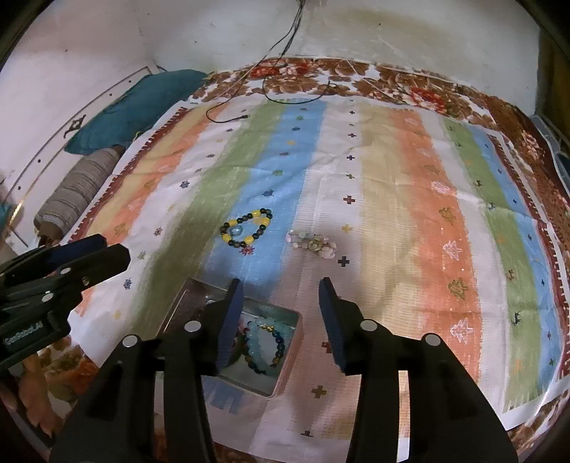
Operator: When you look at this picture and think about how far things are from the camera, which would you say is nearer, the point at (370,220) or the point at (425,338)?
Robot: the point at (425,338)
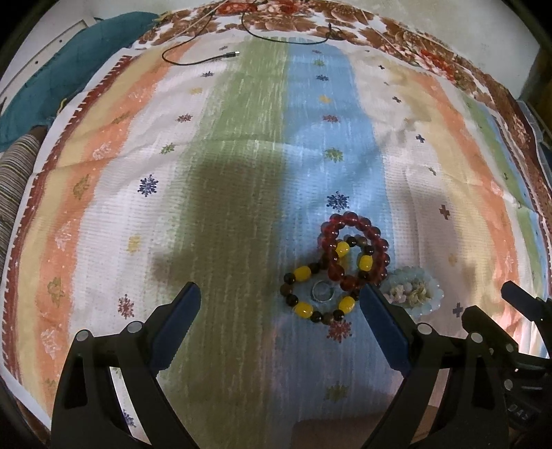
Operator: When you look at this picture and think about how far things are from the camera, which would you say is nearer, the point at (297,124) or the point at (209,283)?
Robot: the point at (209,283)
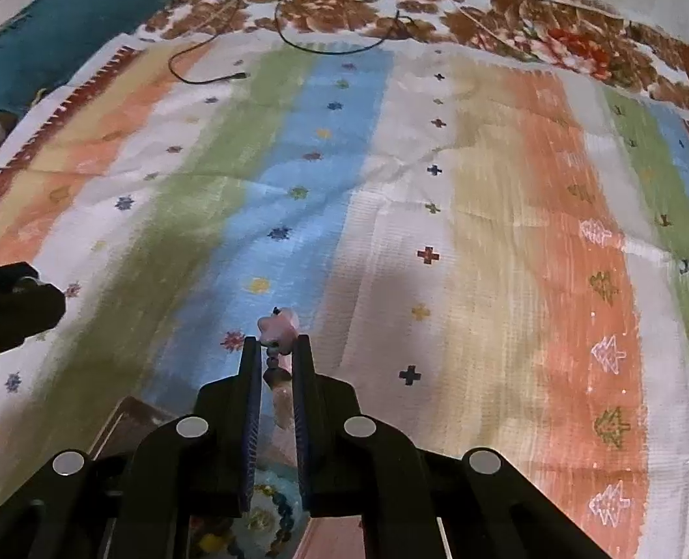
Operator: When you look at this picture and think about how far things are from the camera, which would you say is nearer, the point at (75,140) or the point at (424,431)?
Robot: the point at (424,431)
